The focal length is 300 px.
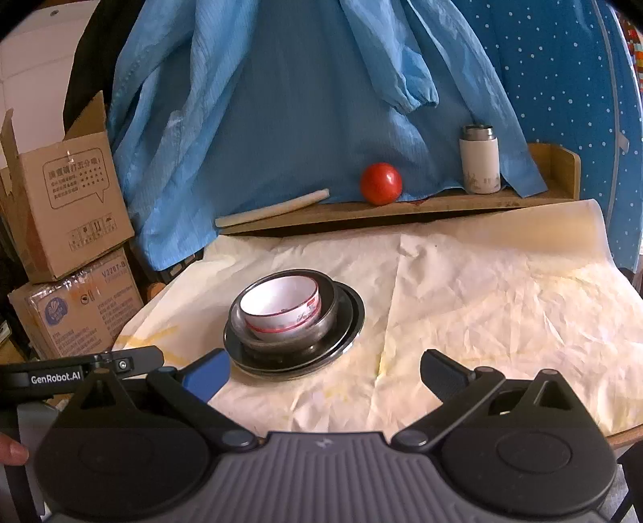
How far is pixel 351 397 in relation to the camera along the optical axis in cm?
25.0

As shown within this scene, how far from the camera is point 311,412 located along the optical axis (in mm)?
243

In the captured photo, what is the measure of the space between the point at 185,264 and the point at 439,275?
491 millimetres

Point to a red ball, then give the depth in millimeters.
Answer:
[380,183], 453 millimeters

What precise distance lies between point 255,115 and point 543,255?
1.802 feet

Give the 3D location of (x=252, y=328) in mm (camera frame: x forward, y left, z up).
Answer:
(292, 73, -49)

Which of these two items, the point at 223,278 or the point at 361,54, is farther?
the point at 223,278

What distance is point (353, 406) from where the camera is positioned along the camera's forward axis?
0.24 metres

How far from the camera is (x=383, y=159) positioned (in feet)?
1.58

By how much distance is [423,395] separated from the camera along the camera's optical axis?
0.773ft

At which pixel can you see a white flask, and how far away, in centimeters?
[480,159], 39.5 centimeters

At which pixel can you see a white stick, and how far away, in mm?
(273, 209), 554 mm

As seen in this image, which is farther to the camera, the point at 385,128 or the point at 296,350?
the point at 385,128

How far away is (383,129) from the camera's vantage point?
1.438 ft

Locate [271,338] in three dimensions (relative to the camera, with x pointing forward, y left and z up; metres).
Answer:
(0.288, 0.052, -0.058)

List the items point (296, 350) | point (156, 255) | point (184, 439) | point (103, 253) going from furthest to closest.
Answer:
point (156, 255) > point (103, 253) > point (296, 350) > point (184, 439)

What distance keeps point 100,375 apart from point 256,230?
55.0 centimetres

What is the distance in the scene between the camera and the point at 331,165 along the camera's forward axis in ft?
1.74

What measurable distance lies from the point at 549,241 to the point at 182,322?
1.914ft

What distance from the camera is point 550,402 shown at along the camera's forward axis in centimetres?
6.8

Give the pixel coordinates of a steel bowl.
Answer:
(327, 300)

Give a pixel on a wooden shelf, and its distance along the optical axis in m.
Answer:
(441,203), 0.434 m
